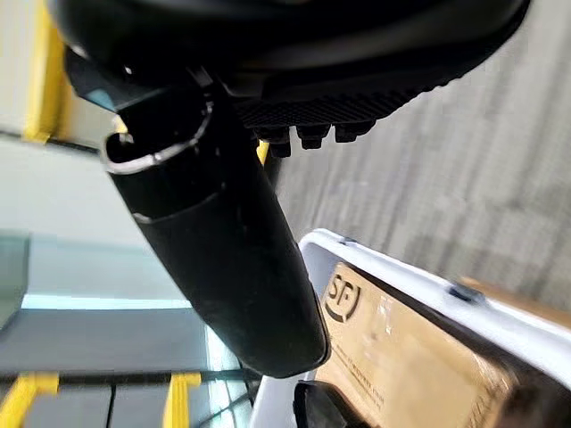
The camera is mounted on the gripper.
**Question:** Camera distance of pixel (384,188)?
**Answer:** 104.9 cm

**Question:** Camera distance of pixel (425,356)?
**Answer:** 32.6 cm

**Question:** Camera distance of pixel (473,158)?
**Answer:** 75.1 cm

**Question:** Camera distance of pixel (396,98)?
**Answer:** 6.2 cm

